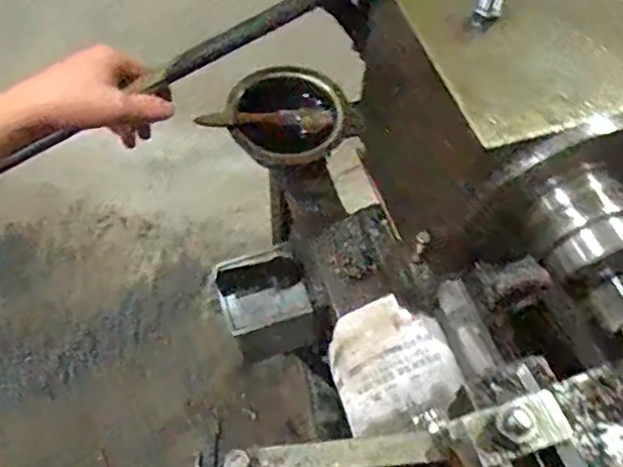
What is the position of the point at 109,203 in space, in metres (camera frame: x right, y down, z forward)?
(-0.491, -0.075, 1.554)

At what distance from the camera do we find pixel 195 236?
1529mm

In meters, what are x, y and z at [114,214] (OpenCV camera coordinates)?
(-0.481, -0.048, 1.563)

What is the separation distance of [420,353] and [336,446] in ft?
0.679

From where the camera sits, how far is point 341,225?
71.1cm

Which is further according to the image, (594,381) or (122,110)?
(122,110)

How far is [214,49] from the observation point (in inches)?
20.71

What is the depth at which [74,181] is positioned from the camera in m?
1.465

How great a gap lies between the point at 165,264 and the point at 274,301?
0.827m

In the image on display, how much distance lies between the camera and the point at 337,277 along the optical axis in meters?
0.699

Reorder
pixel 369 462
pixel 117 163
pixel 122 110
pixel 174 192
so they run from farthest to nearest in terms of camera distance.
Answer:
pixel 174 192
pixel 117 163
pixel 122 110
pixel 369 462

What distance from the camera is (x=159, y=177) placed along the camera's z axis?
5.468 ft

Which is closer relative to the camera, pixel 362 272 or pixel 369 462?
pixel 369 462

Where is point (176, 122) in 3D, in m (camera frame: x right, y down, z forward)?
(-0.346, -0.285, 1.622)

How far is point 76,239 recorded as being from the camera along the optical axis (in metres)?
1.521

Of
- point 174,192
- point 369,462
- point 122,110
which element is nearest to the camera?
point 369,462

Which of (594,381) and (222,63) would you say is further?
(222,63)

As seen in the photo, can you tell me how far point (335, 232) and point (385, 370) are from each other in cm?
16.6

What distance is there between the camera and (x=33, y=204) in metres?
1.458

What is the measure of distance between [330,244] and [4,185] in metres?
0.979

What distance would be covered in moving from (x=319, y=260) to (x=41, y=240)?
0.973 meters

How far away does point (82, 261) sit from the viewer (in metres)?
1.468

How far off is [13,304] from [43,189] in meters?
0.260
